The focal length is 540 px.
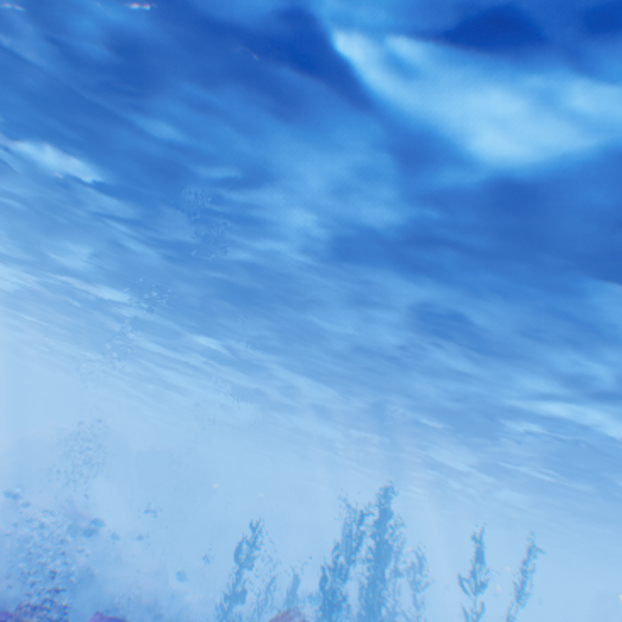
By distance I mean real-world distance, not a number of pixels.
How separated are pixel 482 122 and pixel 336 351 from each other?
13.0m

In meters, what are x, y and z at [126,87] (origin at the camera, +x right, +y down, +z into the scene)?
(-3.80, -4.55, 10.75)

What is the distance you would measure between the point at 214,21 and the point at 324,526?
5769 centimetres

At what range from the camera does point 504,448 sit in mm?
26040

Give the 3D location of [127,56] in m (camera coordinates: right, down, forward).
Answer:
(-3.49, -4.79, 9.96)

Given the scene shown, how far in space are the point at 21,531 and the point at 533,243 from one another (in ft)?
82.0

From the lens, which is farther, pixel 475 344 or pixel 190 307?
pixel 190 307

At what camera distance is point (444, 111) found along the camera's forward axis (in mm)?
9150

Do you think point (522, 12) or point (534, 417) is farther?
point (534, 417)

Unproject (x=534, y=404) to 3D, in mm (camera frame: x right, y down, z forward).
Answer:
(7653, 3260, 19798)

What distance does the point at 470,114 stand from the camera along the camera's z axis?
9.07m

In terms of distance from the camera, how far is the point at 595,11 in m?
7.12

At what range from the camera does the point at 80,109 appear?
11.8m

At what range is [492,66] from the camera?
819cm

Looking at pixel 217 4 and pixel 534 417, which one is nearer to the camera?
pixel 217 4

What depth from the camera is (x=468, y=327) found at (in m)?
16.0

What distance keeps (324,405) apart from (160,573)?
1375 centimetres

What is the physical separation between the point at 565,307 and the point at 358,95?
24.7ft

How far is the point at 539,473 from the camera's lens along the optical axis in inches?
1109

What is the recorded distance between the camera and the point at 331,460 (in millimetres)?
45872

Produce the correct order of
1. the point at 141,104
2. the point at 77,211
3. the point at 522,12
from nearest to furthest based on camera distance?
1. the point at 522,12
2. the point at 141,104
3. the point at 77,211

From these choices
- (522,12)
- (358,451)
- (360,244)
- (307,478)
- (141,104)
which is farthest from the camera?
(307,478)

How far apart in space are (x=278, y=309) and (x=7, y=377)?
232 feet
